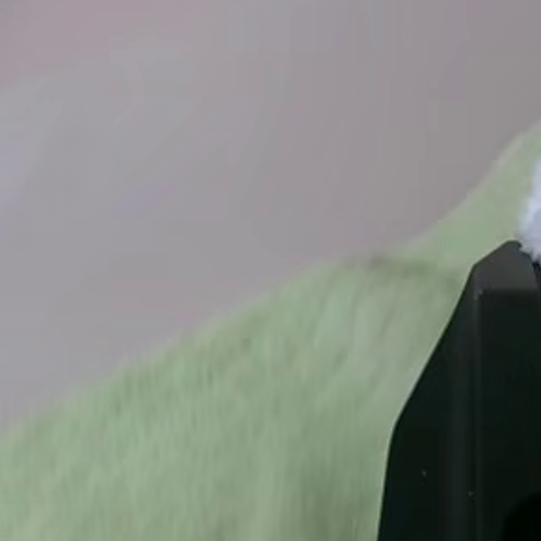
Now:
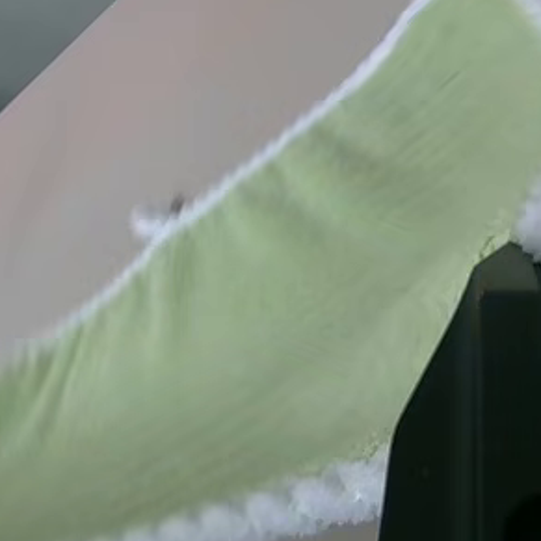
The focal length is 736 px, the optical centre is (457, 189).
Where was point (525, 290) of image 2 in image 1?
on the gripper
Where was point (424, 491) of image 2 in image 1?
on the gripper
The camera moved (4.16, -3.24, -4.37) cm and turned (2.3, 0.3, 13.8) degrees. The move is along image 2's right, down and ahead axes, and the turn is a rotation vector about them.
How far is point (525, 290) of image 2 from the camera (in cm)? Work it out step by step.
Match in image 1: it moves with the camera, so can't triangulate
Estimated depth: about 7.8 cm
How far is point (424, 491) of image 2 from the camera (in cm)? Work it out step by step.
Match in image 1: it moves with the camera, so can't triangulate
Estimated depth: about 6.0 cm
